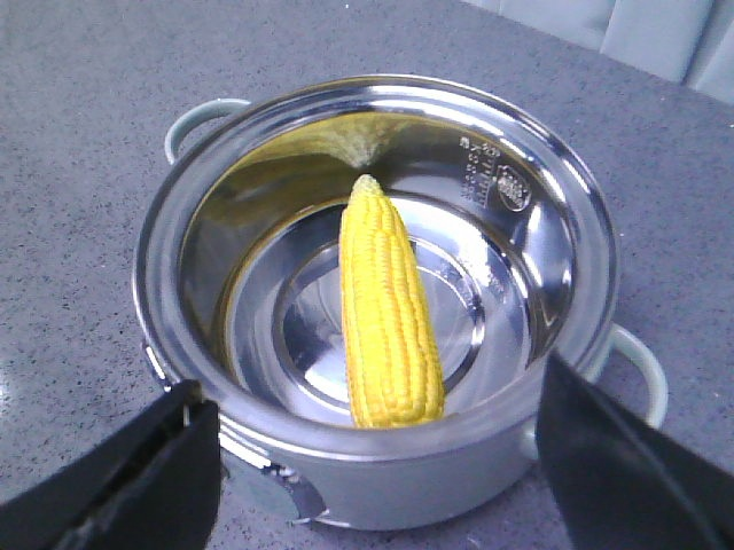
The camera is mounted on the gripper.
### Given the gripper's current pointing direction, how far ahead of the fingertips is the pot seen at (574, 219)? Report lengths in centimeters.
Still 17.9 centimeters.

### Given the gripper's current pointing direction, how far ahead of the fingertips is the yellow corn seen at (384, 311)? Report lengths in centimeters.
Still 17.4 centimeters.

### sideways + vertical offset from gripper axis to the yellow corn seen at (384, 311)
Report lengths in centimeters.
Go 0.7 centimeters right and 5.9 centimeters down.

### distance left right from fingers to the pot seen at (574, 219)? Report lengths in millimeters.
My estimate is 102 millimeters right.

